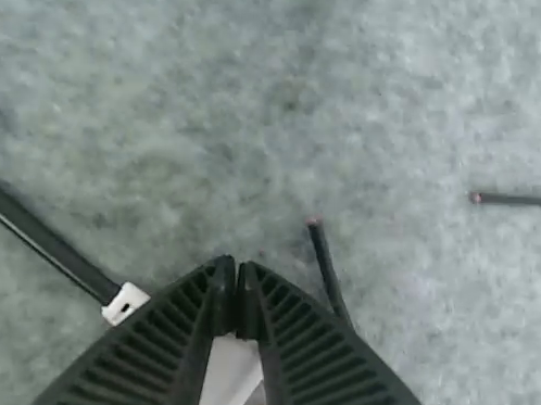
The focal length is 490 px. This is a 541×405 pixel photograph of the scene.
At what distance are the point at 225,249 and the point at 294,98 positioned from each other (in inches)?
1.75

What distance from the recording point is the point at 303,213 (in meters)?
0.135

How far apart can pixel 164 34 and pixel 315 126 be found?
0.151 feet

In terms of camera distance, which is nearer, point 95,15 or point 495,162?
point 95,15

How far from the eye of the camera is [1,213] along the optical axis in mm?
105

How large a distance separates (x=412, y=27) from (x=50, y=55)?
3.89 inches

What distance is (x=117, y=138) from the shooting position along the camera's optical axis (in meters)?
0.116

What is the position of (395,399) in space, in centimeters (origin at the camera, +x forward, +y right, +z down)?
(8.6, 2.1, 3.4)

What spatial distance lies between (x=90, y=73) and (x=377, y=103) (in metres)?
0.078

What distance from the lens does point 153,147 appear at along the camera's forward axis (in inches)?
4.69

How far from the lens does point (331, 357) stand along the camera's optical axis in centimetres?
9.6

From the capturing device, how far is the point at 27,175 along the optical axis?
110mm

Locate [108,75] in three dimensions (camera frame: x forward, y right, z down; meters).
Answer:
(0.115, -0.038, -0.030)

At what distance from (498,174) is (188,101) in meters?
0.101

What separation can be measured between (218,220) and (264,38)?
49 millimetres

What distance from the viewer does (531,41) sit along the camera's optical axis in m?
0.160

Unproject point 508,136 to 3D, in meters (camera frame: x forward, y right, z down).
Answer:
(0.159, 0.076, -0.021)

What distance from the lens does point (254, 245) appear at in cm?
13.0

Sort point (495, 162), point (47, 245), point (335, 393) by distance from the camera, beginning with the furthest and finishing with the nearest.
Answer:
point (495, 162)
point (47, 245)
point (335, 393)

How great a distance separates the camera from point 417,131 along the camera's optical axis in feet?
0.483

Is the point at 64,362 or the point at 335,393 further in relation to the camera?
the point at 64,362

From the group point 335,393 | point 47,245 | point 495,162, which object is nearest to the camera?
point 335,393

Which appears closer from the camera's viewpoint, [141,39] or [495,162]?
[141,39]
